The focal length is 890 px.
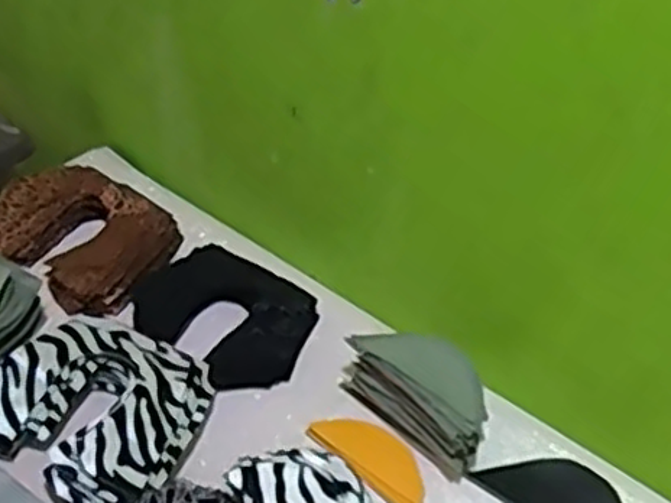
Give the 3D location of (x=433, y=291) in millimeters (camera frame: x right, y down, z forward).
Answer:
(82, 34, 756)

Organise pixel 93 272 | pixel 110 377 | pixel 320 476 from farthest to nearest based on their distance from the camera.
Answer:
pixel 93 272, pixel 110 377, pixel 320 476

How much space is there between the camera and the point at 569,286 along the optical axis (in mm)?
669

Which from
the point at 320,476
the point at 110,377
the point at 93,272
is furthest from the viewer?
the point at 93,272

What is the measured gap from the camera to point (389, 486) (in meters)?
0.68

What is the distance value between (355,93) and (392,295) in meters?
0.18

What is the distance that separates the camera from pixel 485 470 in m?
0.71

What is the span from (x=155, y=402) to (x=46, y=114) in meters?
0.53

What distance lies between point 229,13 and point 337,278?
10.17 inches

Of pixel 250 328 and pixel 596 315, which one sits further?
pixel 250 328

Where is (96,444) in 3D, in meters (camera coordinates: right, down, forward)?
(-0.173, 0.140, 0.642)

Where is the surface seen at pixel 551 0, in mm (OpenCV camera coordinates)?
(138, -161, 576)

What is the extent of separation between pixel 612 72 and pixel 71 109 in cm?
66.8

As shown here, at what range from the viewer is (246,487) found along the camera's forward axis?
64.7 centimetres

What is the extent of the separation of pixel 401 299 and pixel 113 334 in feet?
0.81

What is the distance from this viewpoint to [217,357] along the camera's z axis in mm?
750

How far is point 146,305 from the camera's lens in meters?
0.81

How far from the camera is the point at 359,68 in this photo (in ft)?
2.30

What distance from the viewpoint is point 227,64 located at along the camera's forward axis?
79.6cm

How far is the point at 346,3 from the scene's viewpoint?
0.67 metres

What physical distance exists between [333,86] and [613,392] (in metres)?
0.32

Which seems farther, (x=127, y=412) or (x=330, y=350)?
(x=330, y=350)

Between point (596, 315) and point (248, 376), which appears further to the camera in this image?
point (248, 376)
